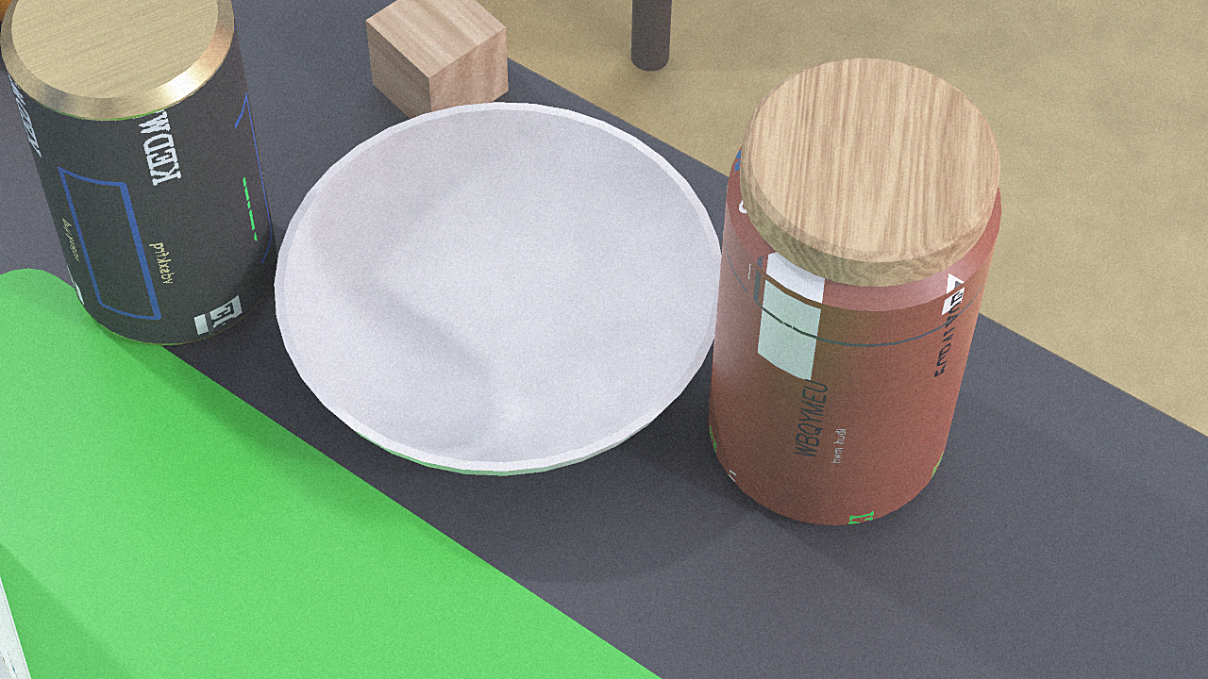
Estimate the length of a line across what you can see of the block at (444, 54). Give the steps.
Actual size ≈ 4.7 cm
Opposite edges: (371, 63), (506, 47)
Size in pixels = sqrt((506 - 371)^2 + (63 - 47)^2) = 136 px
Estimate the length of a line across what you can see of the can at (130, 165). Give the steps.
Actual size ≈ 6.4 cm
Opposite edges: (42, 182), (256, 143)
Size in pixels = sqrt((256 - 42)^2 + (182 - 143)^2) = 218 px
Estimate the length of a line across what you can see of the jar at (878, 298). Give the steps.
Actual size ≈ 7.2 cm
Opposite edges: (721, 259), (974, 322)
Size in pixels = sqrt((974 - 721)^2 + (322 - 259)^2) = 261 px
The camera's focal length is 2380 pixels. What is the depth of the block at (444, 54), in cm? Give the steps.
Distance = focal length * actual size / size in pixels = 2380 * 4.7 / 136 = 82.2 cm
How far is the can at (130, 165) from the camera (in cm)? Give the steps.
Distance = focal length * actual size / size in pixels = 2380 * 6.4 / 218 = 69.9 cm
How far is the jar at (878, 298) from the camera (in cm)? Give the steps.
Distance = focal length * actual size / size in pixels = 2380 * 7.2 / 261 = 65.7 cm
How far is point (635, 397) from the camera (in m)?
0.73
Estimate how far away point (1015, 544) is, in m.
0.72
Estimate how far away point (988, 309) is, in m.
1.61
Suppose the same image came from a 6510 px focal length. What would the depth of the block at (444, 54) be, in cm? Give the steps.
Distance = focal length * actual size / size in pixels = 6510 * 4.7 / 136 = 225.0 cm
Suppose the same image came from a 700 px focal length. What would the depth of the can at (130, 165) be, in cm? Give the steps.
Distance = focal length * actual size / size in pixels = 700 * 6.4 / 218 = 20.6 cm
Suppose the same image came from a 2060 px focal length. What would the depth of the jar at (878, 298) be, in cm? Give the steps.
Distance = focal length * actual size / size in pixels = 2060 * 7.2 / 261 = 56.8 cm
